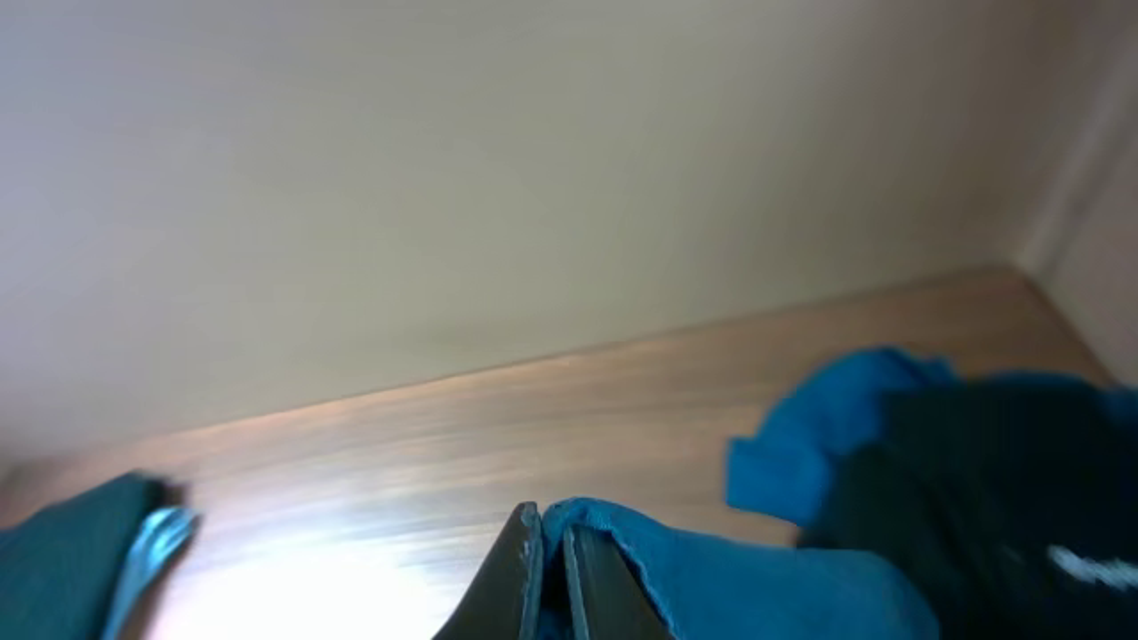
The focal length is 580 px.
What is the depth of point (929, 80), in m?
0.520
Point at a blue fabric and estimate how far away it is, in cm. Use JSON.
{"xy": [824, 420], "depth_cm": 62.0}
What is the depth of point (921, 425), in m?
0.578
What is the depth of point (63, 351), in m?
0.757
